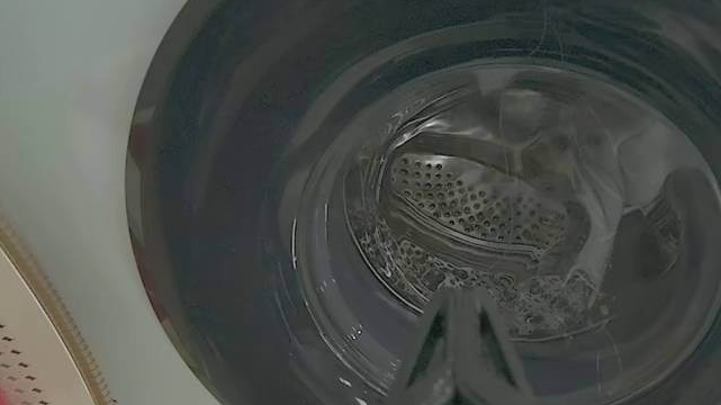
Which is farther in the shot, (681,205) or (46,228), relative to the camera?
(46,228)

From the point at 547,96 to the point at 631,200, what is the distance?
0.093 m

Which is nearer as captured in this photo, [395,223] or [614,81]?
[614,81]

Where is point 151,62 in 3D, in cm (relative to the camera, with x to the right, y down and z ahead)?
(-12.7, -8.5, 37.9)

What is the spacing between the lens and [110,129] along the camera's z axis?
409 mm

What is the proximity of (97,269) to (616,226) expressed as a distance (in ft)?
1.332

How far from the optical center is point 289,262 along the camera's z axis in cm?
41.5

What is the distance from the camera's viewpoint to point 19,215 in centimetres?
46.6

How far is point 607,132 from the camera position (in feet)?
1.112

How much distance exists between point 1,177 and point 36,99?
0.080 m

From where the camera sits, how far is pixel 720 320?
0.337 m

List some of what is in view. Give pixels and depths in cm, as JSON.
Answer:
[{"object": "basket", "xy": [36, 342], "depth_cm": 44.6}]

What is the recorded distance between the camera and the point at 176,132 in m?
0.360

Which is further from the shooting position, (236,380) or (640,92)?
(236,380)

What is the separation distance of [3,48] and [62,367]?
232 mm

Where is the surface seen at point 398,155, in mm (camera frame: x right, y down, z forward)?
(28, -33, 401)

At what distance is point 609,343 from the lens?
39.9cm

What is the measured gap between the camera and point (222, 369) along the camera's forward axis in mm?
428
